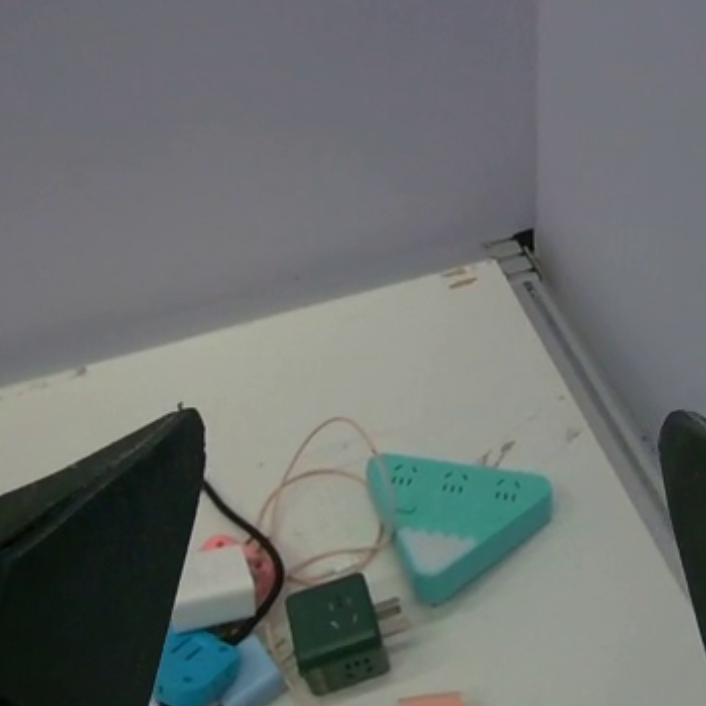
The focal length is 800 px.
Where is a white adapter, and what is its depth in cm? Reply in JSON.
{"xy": [216, 590], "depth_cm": 54.1}
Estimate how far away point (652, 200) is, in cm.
60.3
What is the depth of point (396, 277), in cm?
86.2
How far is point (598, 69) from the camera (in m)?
0.634
